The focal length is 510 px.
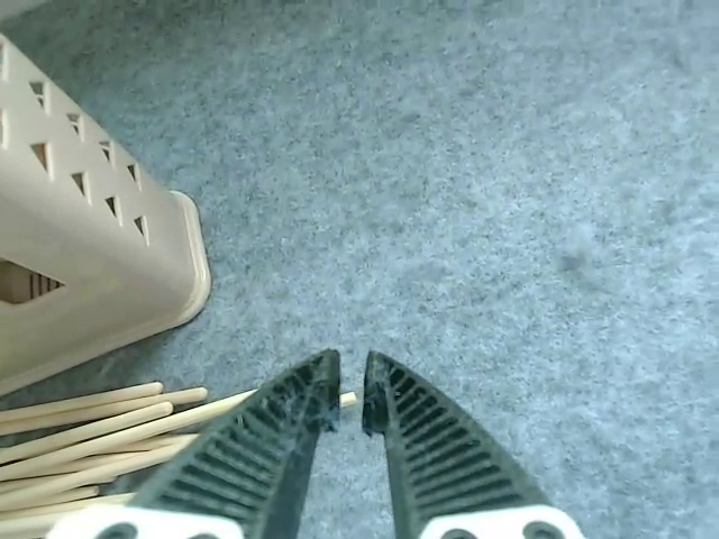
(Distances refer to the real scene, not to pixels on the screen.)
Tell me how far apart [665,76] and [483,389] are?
162 mm

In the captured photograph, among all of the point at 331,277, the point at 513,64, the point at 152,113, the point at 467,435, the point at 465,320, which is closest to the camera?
the point at 467,435

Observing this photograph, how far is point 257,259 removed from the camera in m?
0.23

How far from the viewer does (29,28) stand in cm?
34.2

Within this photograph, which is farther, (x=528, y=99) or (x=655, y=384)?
(x=528, y=99)

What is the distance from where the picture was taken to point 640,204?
0.20m

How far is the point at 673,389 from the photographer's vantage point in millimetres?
174

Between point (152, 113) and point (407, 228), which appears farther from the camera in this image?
point (152, 113)

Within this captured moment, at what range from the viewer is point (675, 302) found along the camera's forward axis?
18.7 cm

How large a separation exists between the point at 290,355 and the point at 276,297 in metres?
0.03

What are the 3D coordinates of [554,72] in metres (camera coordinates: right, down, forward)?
(0.085, -0.093, 0.239)

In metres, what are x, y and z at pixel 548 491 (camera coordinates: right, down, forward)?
(0.060, 0.075, 0.172)

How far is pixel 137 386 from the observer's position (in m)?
0.22

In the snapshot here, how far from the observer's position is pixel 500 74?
0.24 meters

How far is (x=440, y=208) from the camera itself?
8.84 inches

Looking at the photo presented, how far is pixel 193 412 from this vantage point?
207 millimetres

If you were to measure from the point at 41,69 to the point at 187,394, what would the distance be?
0.823 feet

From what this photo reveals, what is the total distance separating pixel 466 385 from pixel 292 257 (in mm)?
96

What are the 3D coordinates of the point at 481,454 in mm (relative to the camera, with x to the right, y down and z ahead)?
(19, 33, 90)

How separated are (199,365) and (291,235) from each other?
0.232ft

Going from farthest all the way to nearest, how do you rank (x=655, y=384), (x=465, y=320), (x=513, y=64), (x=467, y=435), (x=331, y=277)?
(x=513, y=64) > (x=331, y=277) > (x=465, y=320) > (x=655, y=384) > (x=467, y=435)

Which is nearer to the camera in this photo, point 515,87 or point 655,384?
point 655,384

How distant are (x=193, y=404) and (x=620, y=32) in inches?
10.17
